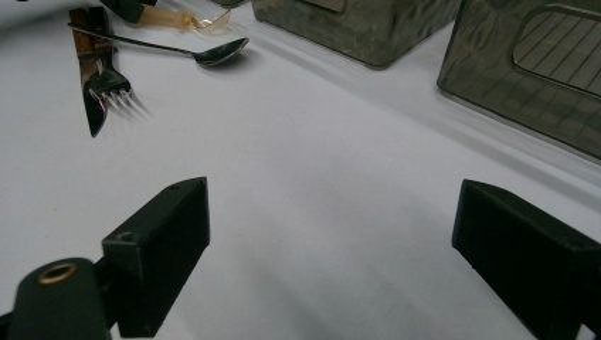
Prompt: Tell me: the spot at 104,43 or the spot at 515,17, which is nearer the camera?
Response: the spot at 515,17

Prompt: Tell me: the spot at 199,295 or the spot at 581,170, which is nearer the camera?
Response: the spot at 199,295

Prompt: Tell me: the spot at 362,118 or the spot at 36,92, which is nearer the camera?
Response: the spot at 362,118

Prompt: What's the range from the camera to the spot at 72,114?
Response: roughly 222 mm

